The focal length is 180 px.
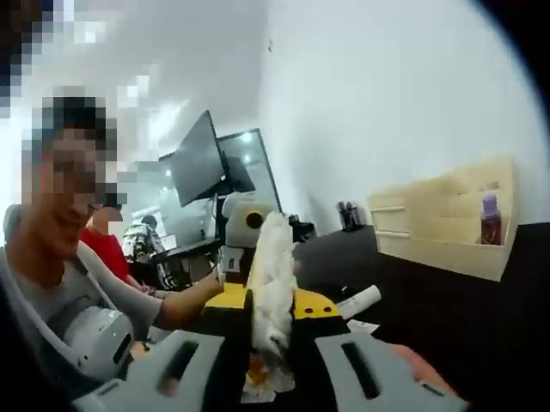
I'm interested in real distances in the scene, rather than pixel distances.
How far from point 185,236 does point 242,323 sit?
279.5 centimetres

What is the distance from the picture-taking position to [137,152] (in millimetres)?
2241

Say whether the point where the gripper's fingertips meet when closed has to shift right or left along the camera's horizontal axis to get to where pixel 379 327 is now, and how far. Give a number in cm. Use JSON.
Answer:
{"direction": "right", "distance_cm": 11.9}

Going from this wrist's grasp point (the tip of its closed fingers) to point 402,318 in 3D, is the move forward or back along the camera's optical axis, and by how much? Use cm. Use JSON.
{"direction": "forward", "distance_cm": 2.4}

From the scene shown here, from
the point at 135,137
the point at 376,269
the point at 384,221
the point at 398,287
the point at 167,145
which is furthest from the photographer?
the point at 167,145

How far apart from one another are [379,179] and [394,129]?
219 millimetres

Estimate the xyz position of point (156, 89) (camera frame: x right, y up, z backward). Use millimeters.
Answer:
(-1323, 1321, -1438)

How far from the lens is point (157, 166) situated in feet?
8.291

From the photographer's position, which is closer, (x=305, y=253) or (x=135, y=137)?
(x=305, y=253)

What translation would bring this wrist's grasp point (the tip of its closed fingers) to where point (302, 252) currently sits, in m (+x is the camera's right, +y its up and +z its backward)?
(0.099, -0.120, -0.525)

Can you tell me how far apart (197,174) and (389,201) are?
883 mm

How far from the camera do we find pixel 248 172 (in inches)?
108.94

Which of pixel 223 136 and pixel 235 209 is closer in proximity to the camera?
pixel 235 209

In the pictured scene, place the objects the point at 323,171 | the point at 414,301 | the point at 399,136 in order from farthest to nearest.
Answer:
1. the point at 323,171
2. the point at 399,136
3. the point at 414,301

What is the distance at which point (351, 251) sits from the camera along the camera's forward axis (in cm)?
49.0

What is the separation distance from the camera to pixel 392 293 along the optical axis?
0.217 metres

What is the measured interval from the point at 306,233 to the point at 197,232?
172.5 centimetres

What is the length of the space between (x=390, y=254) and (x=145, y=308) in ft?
1.815

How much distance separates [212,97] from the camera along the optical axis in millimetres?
1888

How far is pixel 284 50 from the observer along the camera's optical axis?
0.974 meters

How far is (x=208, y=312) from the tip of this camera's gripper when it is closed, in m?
0.070

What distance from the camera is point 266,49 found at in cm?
126.2

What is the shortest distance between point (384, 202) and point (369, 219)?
45.2 centimetres

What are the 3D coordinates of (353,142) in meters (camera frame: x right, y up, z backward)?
(0.354, 0.276, -0.713)

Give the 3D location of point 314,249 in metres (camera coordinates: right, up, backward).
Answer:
(0.154, -0.165, -0.661)

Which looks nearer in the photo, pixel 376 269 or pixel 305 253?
pixel 376 269

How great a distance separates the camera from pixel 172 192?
2526 millimetres
